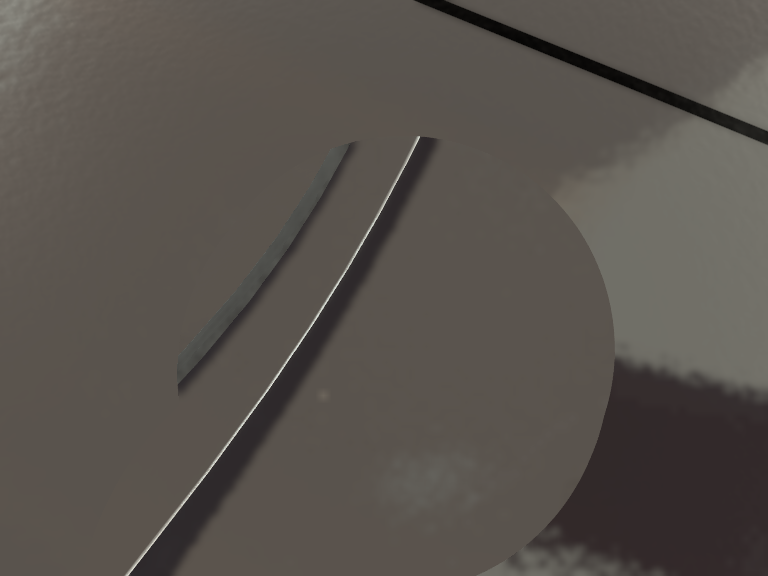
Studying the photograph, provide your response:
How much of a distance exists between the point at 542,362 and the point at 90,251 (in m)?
0.035

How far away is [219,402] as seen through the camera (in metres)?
0.039

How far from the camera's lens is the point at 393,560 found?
2.6 centimetres

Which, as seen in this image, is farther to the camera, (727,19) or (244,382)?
(244,382)

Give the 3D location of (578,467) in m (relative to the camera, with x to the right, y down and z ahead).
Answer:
(0.014, 0.013, 0.024)

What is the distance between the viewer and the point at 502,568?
0.015m

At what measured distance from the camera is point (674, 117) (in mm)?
18

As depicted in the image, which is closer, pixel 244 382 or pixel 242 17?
pixel 242 17

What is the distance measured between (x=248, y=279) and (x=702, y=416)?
1.80 inches

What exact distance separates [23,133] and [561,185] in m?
0.030

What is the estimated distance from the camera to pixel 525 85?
0.018 metres

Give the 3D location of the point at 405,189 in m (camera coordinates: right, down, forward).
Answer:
(0.003, -0.015, 0.049)

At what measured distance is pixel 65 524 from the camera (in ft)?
0.043

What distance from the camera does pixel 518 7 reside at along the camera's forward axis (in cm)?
1.9

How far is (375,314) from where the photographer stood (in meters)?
0.043

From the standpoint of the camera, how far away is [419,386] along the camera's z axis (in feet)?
0.117

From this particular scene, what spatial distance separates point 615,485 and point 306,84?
0.026 metres

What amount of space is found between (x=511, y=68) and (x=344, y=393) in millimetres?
33

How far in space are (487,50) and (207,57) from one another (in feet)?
0.053

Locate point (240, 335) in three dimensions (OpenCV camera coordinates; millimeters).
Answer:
(-19, 6, 44)

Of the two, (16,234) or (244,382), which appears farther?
(244,382)
